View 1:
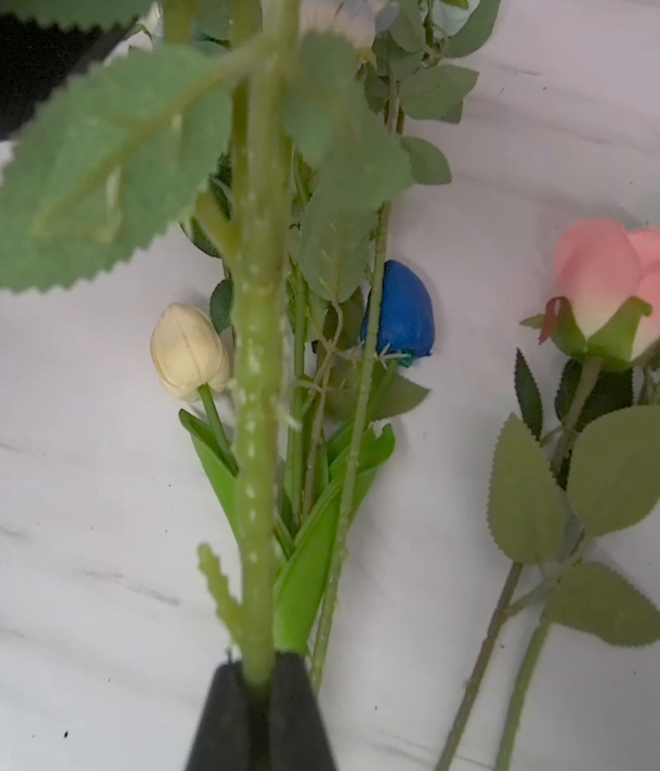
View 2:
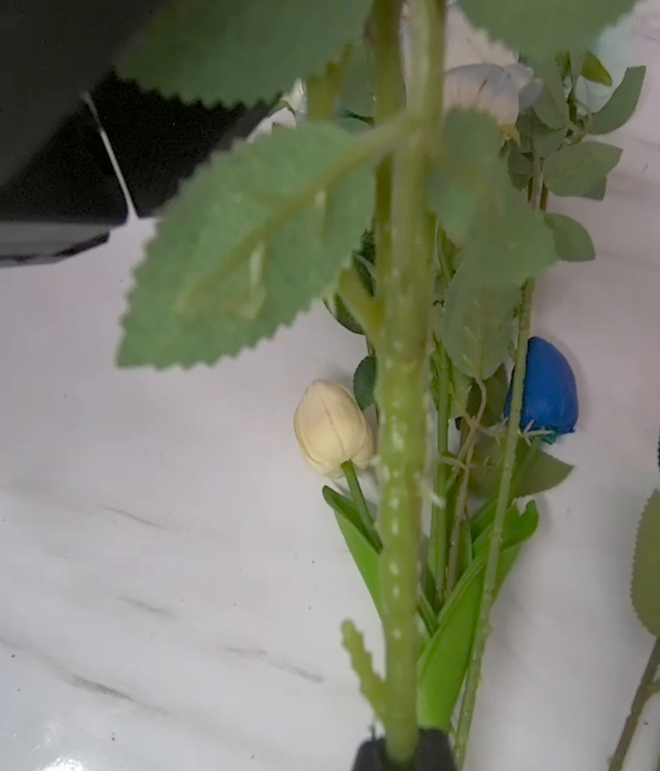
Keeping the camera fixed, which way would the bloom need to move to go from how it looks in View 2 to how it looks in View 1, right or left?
Left.
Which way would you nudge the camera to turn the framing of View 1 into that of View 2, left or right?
Left.
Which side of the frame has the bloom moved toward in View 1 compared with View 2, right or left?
Left.
